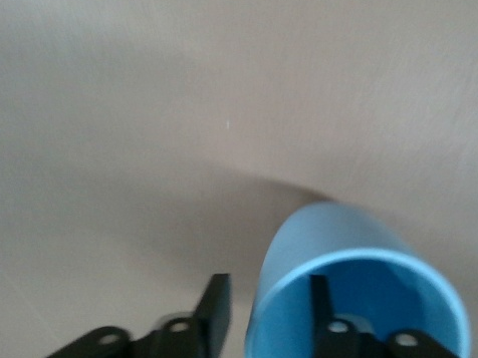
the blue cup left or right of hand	right
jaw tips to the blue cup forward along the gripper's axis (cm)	1.7
